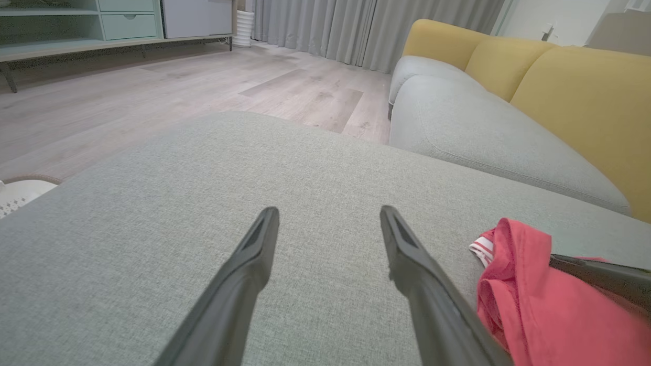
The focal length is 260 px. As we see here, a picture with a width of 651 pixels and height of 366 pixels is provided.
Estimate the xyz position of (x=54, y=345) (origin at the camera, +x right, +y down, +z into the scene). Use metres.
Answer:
(-0.160, 0.096, 0.137)

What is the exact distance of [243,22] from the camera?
284.1 centimetres

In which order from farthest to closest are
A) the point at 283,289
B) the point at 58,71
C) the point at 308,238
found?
the point at 58,71
the point at 308,238
the point at 283,289

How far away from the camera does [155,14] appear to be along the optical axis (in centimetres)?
172.1

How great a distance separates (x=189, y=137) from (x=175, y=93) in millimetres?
1354

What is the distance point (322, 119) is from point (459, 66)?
1.723m

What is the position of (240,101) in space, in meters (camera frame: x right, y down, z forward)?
(-0.500, -0.476, 1.524)

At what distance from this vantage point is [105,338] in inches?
5.73

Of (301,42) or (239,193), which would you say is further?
(301,42)

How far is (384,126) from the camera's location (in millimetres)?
1677

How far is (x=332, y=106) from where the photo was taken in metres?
1.798

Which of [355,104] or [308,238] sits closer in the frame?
[308,238]

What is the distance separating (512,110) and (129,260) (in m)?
1.263

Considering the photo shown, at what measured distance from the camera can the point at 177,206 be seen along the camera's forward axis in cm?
24.0

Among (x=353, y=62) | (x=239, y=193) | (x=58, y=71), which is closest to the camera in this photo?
(x=239, y=193)

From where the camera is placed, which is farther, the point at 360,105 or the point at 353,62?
the point at 353,62

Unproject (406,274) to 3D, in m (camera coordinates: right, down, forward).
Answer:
(0.025, 0.029, 0.078)

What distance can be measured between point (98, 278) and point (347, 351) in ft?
0.593

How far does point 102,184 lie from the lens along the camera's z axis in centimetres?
25.6

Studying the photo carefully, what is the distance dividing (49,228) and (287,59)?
3.067 meters

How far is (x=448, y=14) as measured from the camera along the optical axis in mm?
2995

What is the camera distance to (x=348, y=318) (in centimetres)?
17.7

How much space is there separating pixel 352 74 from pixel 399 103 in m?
1.844
